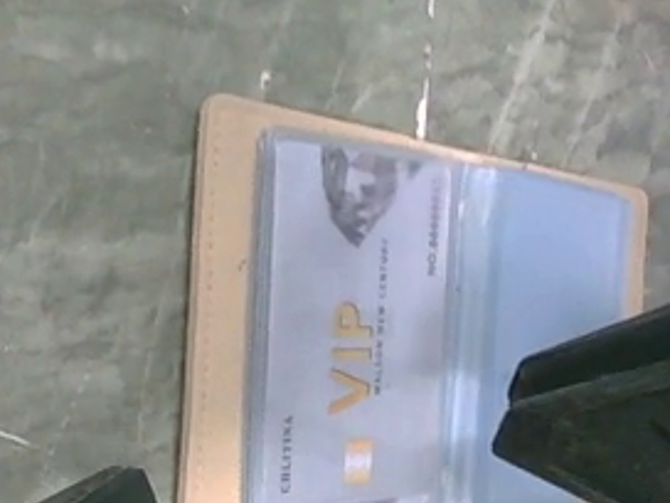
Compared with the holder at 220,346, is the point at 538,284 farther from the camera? Yes
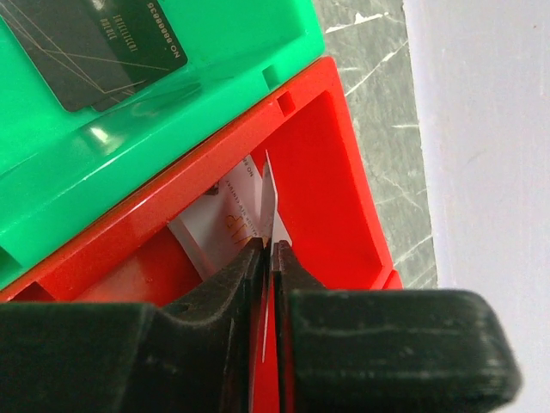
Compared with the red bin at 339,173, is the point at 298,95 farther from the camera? No
